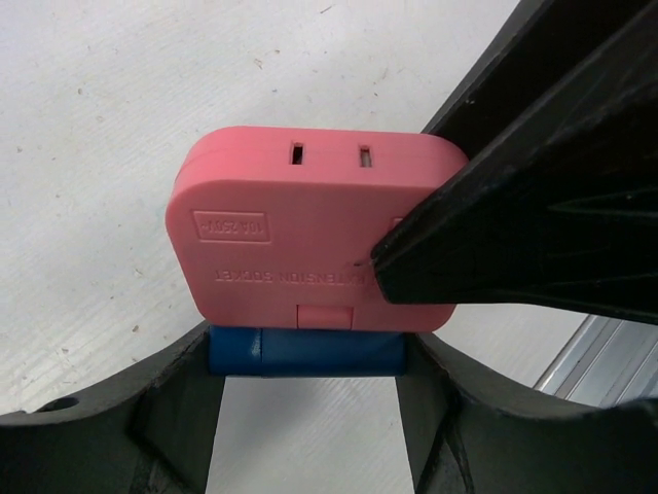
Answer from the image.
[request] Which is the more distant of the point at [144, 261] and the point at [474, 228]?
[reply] the point at [144, 261]
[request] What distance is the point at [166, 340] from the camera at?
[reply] 208 millimetres
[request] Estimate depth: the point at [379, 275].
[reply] 80 millimetres
